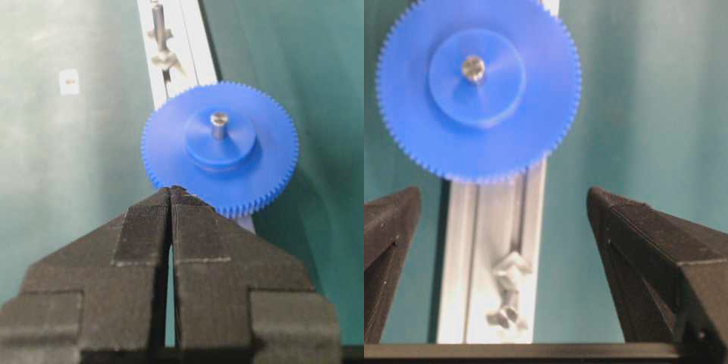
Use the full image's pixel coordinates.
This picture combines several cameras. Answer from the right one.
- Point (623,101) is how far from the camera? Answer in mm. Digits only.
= 351
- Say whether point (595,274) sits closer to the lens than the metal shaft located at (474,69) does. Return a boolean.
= false
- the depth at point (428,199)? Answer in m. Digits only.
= 0.341
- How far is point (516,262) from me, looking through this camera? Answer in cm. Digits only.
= 31.3
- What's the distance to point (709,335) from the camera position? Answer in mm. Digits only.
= 89
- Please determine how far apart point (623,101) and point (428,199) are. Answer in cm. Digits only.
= 15.7
